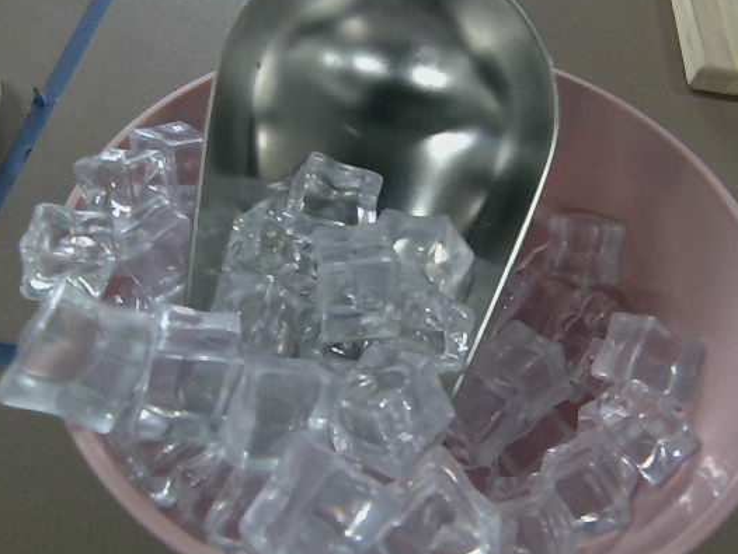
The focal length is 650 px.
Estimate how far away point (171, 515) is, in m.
0.15
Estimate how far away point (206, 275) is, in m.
0.17
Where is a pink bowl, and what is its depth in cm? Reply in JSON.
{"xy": [696, 265], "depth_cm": 22.1}
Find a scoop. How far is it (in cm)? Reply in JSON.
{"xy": [385, 58], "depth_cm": 19.1}
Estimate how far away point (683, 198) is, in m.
0.22
